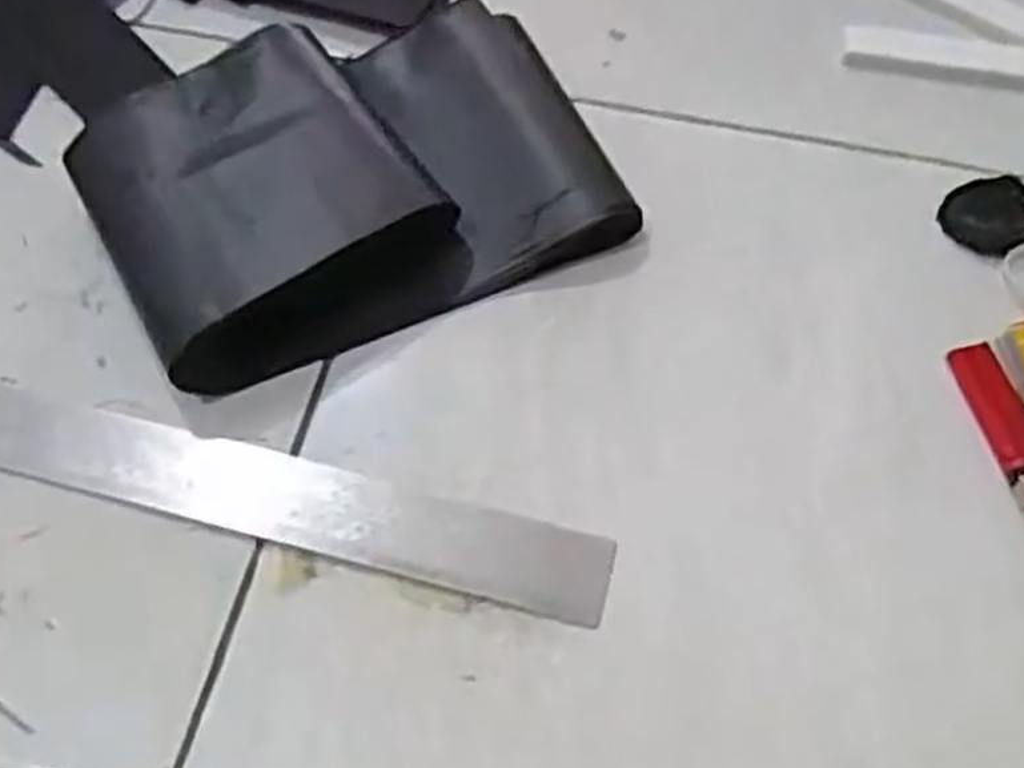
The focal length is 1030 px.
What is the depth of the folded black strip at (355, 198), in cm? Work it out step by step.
Endpoints: (114, 268), (563, 89)
Physical size: about 24.9 cm
Size in the image = sqrt((563 - 114)^2 + (268 - 89)^2) = 483 px
Depth = focal length * physical size / size in the image = 1030 * 24.9 / 483 = 53.1 cm
